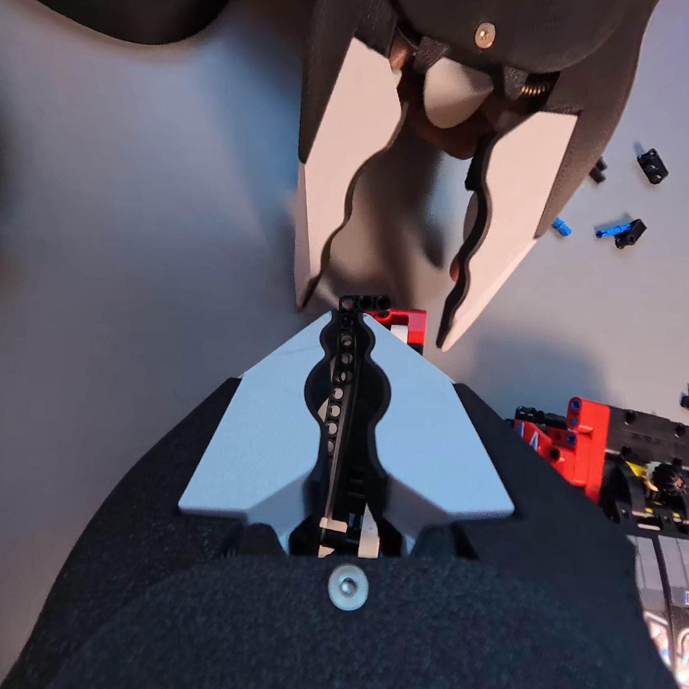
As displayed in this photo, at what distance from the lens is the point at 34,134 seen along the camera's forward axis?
0.505 feet

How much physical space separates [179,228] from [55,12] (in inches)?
4.35

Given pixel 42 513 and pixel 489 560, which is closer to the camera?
pixel 489 560

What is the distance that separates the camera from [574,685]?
1.58 inches

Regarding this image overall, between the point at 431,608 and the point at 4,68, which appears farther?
the point at 4,68

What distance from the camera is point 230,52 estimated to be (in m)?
0.177

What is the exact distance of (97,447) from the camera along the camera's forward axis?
150 mm

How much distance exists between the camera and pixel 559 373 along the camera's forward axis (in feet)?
0.682

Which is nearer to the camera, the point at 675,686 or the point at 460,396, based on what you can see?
the point at 675,686

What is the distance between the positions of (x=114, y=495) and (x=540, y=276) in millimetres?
231

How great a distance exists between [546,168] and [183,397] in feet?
0.572

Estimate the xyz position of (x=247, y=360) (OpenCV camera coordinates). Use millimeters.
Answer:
(-47, 8, 167)

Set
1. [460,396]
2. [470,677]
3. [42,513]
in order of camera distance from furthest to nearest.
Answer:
[42,513], [460,396], [470,677]

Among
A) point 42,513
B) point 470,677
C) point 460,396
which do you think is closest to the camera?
point 470,677

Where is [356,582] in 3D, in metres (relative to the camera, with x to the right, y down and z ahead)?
(0.002, 0.036, 0.052)

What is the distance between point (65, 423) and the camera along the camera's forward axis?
0.148m

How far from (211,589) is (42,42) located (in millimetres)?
234

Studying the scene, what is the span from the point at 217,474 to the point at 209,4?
8.70 inches

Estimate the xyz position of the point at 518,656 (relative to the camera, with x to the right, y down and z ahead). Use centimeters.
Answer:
(2.2, 3.9, 4.2)

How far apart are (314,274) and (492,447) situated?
0.339 feet

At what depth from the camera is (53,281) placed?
15.1 cm

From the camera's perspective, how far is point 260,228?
0.174m

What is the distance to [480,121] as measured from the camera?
0.147m
